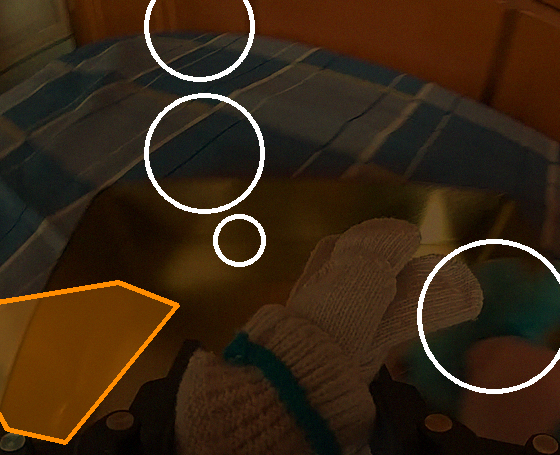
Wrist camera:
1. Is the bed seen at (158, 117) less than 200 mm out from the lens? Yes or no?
No.
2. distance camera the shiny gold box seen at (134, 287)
It's roughly 232 mm from the lens.
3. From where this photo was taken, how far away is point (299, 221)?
I'd estimate 247 mm.
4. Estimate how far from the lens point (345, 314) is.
Approximately 102 mm.
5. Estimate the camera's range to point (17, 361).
About 138 mm from the camera.
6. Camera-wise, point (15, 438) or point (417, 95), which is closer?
Point (15, 438) is in front.
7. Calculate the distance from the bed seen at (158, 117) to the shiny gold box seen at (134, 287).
Straight line: 224 mm.
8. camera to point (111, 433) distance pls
Roughly 67 mm.
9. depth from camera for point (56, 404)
The depth is 161 mm.
